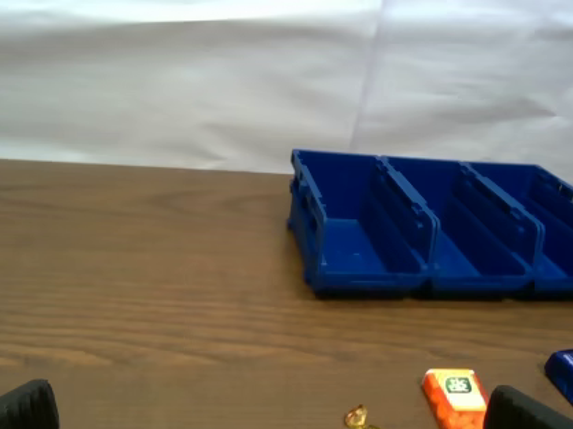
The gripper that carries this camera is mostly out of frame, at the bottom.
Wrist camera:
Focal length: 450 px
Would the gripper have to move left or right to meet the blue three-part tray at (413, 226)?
I'd say right.

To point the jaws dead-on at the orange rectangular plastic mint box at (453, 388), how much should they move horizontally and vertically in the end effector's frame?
Go 123 mm to the right and 152 mm down.

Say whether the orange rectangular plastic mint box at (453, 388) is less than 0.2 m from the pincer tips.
no

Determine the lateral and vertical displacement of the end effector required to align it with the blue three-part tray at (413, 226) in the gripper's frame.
In the end effector's frame, pointing the fingers straight at the blue three-part tray at (413, 226) calls for a shift of 114 mm to the right and 84 mm down.

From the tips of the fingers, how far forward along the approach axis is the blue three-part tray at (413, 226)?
296 mm.

